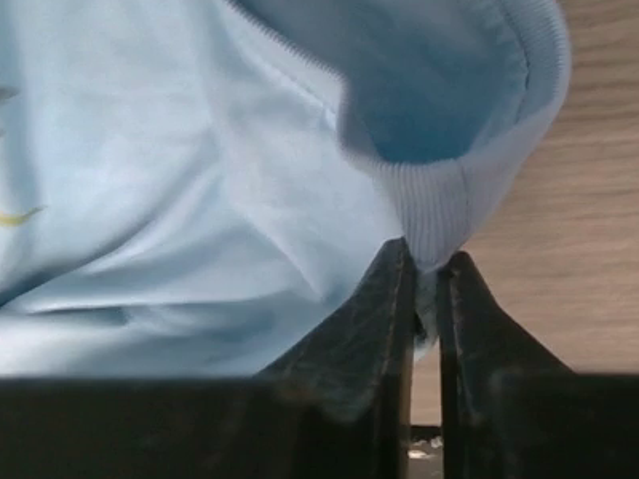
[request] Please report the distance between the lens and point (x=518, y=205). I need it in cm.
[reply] The range from the camera to point (x=518, y=205) is 17.7 cm.
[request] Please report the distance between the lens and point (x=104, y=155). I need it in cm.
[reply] In camera coordinates, point (x=104, y=155) has a depth of 20.6 cm.
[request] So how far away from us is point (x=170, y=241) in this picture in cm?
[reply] Seen from the camera, point (x=170, y=241) lies at a depth of 21.7 cm.
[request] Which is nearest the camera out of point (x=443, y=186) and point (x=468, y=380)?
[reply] Of point (x=443, y=186) and point (x=468, y=380), the camera is closer to point (x=468, y=380).
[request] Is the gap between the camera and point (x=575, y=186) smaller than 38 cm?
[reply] Yes.
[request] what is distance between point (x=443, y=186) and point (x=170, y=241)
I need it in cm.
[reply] Point (x=170, y=241) lies at a distance from point (x=443, y=186) of about 10.5 cm.
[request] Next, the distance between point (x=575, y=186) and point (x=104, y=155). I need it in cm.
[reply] Straight-line distance, point (x=575, y=186) to point (x=104, y=155): 13.0 cm.
